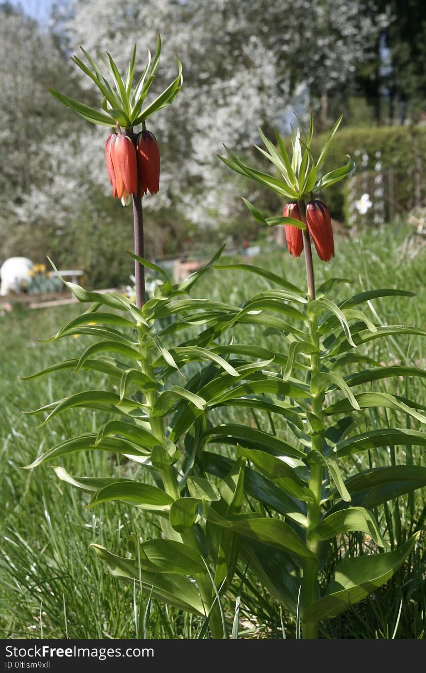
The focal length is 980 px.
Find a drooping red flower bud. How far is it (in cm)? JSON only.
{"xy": [124, 167], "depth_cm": 128.1}
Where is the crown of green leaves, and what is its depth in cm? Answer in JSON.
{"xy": [291, 170], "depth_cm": 126.1}
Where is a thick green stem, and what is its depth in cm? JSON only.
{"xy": [315, 463], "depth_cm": 131.9}
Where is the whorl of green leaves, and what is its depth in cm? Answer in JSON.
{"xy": [122, 91], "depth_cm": 125.2}
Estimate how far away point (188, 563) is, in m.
1.320
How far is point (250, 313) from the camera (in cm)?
130.5
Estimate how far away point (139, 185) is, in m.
1.329
